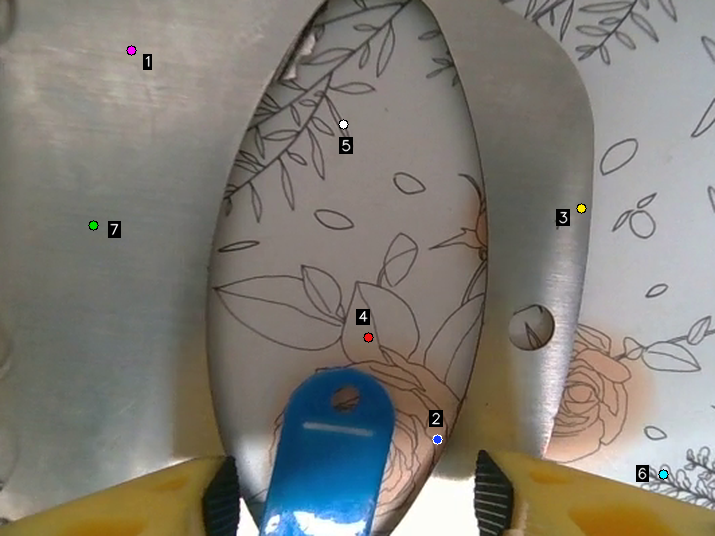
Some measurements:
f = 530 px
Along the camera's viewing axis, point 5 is 9.8 cm out.
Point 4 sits 10.4 cm from the camera.
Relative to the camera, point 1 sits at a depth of 9.6 cm.
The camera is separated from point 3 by 10.0 cm.
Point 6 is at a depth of 10.9 cm.
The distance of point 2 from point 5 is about 6.5 cm.
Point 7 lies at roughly 10.0 cm from the camera.
